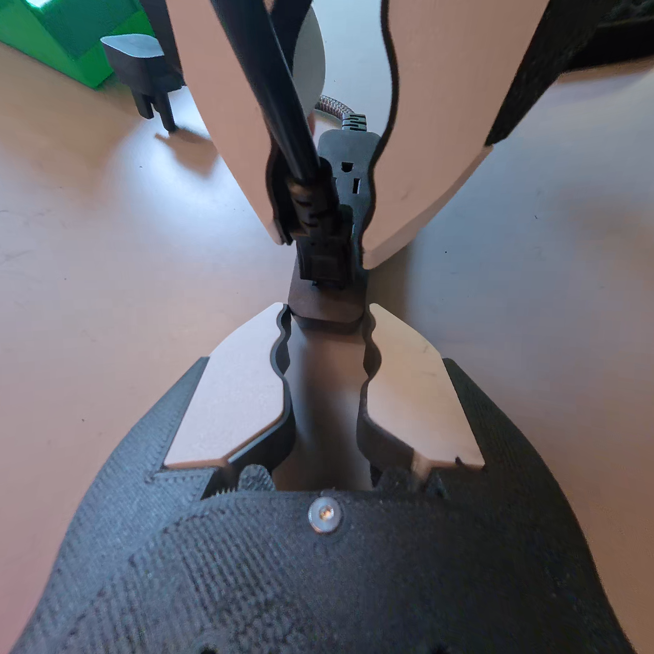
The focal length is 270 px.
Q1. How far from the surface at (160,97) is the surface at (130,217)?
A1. ~7.8cm.

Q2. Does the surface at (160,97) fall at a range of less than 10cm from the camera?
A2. No.

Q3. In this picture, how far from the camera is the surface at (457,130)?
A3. ~6.0cm.

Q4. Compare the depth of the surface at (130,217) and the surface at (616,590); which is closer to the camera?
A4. The surface at (616,590).

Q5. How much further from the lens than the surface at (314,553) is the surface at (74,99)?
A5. ~16.2cm.

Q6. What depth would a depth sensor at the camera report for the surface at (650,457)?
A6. ~13.2cm.

